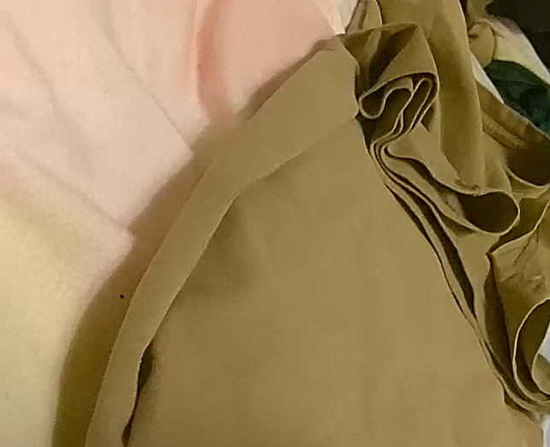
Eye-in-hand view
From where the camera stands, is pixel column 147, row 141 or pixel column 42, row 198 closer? pixel column 42, row 198
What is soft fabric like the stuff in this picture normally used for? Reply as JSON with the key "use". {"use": "making clothing, bedding or other soft goods"}
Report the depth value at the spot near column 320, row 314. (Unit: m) 0.167
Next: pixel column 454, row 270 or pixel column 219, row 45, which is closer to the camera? pixel column 219, row 45
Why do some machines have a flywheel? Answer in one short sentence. A flywheel stores rotational energy and helps keep the machine's speed steady.
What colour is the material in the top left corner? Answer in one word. Pink
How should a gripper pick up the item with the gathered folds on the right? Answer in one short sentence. Pinch a raised fold gently and lift slowly so it doesn't snag or drag other items along.
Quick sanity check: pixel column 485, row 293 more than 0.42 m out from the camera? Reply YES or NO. NO
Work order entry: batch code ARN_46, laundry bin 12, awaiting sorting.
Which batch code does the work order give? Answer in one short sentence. The batch code is ARN_46.
